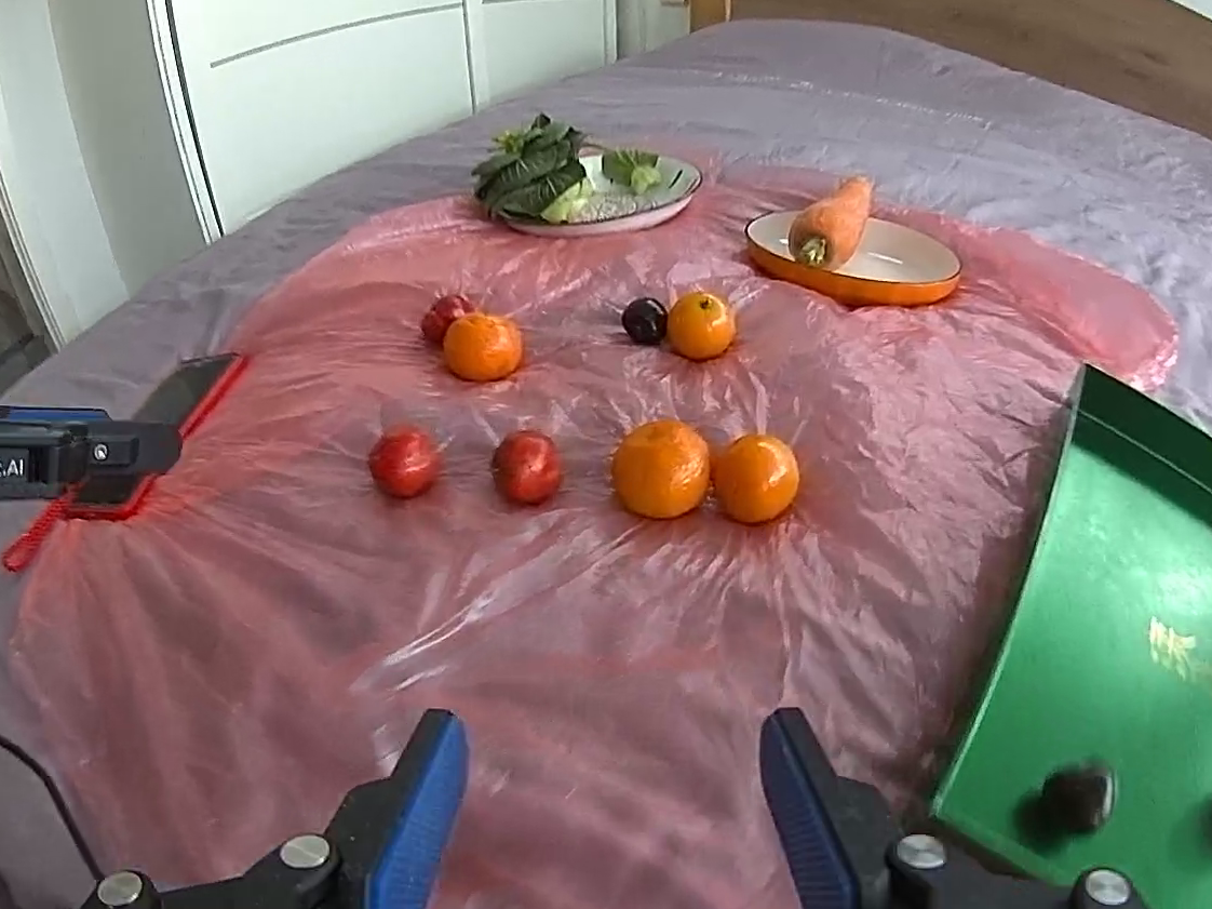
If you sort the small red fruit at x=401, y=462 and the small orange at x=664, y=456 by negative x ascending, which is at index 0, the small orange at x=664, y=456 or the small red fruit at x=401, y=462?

the small orange

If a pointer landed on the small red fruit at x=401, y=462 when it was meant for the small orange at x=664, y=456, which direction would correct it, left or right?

right

